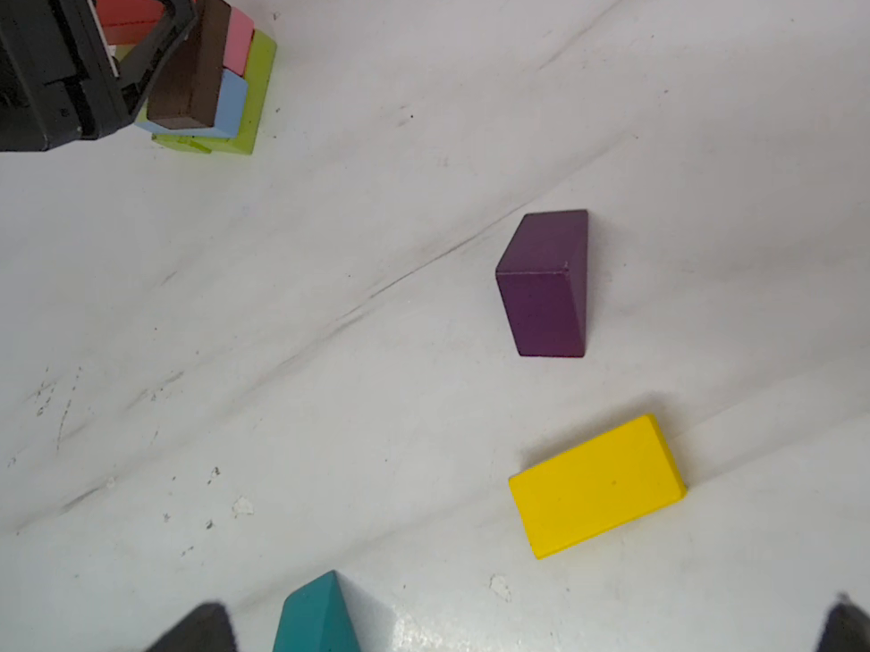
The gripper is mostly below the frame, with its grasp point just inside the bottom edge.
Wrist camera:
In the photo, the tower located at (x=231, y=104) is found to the left of the gripper.
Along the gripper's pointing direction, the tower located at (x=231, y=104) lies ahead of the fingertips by 25.2 cm.
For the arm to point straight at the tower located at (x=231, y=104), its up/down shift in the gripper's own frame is 3.2 cm up.
